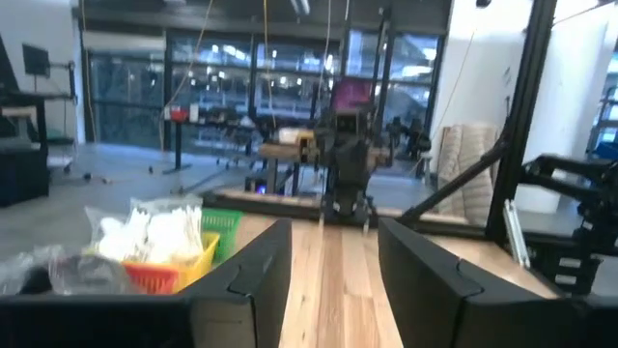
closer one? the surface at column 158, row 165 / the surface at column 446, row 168 the surface at column 446, row 168
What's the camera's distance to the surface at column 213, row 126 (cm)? roughly 433 centimetres
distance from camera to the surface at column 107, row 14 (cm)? roughly 430 centimetres
